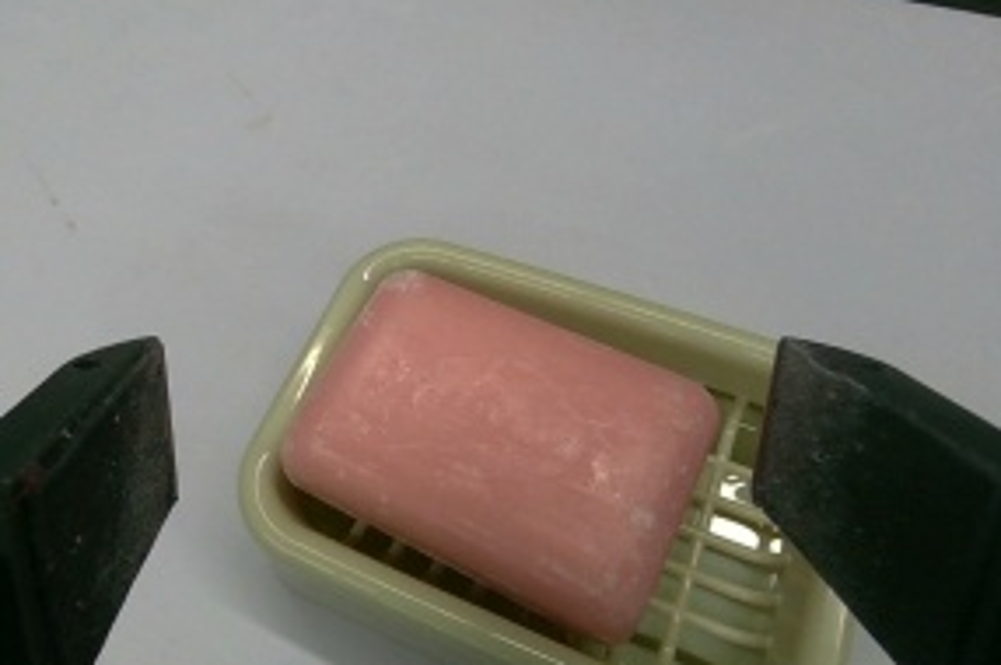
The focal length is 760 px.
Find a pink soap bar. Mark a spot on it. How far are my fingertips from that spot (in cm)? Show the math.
Where the fingertips would meet: pixel (461, 397), depth ≈ 11.2 cm
Pink soap bar: pixel (491, 435), depth ≈ 14.7 cm
Forward = object depth − fingertip depth = 14.7 − 11.2 = 3.5 cm
Right of the fingertips ≈ 0.9 cm
Down from the fingertips ≈ 0.9 cm
Distance = √(forward² + right² + down²) = √(3.5² + 0.9² + 0.9²) = 3.7 cm
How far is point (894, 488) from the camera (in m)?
0.077
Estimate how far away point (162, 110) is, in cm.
26.6
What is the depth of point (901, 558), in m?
0.075
